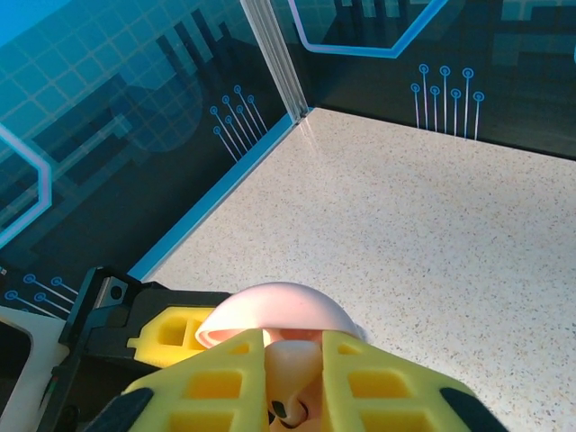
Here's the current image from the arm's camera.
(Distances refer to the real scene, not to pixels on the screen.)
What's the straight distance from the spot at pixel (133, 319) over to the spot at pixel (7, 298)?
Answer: My estimate is 0.64 m.
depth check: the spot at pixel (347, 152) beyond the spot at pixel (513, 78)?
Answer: Yes
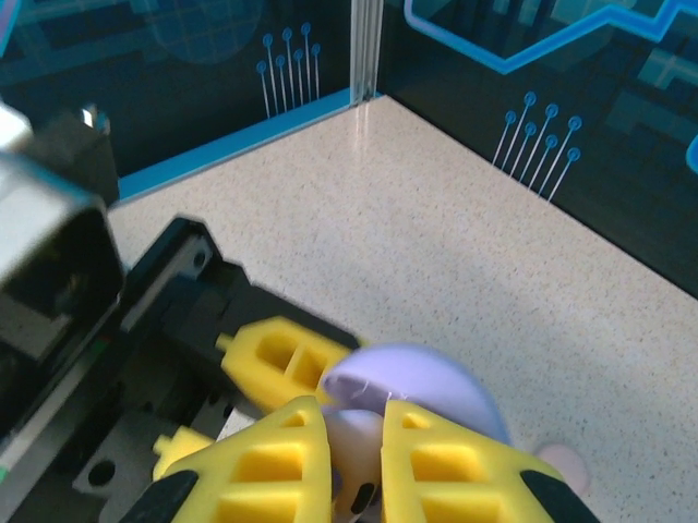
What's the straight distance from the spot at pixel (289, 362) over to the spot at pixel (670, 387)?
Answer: My estimate is 0.52 m.
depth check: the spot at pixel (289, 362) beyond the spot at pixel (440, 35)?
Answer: No
